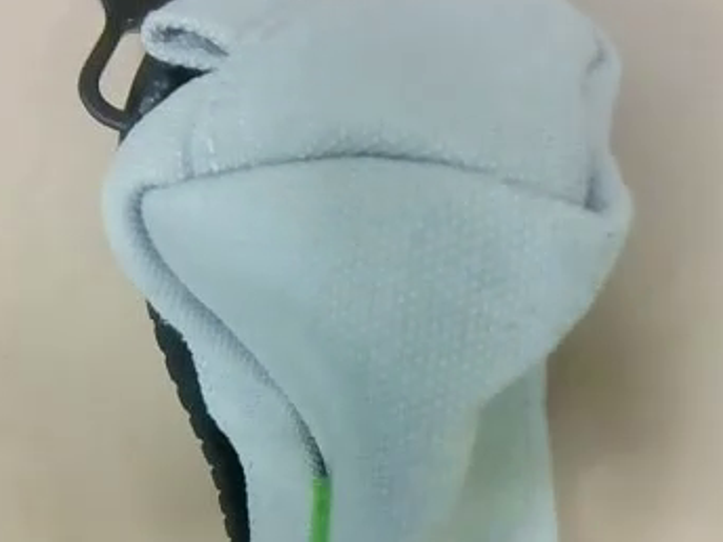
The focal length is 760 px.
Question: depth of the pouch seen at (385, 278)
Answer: 9.2 cm.

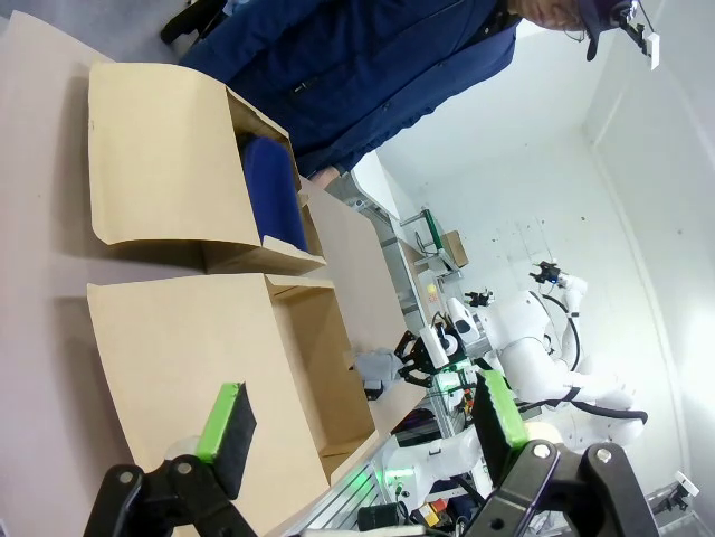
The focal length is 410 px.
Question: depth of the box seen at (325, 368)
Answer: 59.4 cm.

